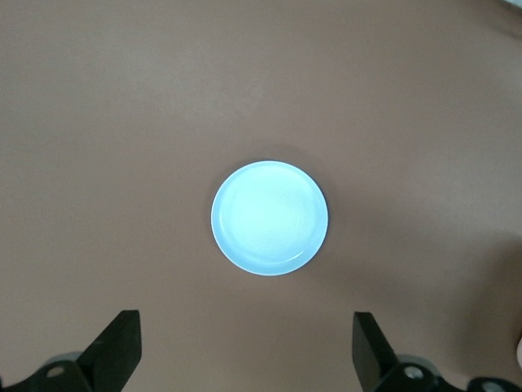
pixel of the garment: garment not visible
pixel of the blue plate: x=270, y=217
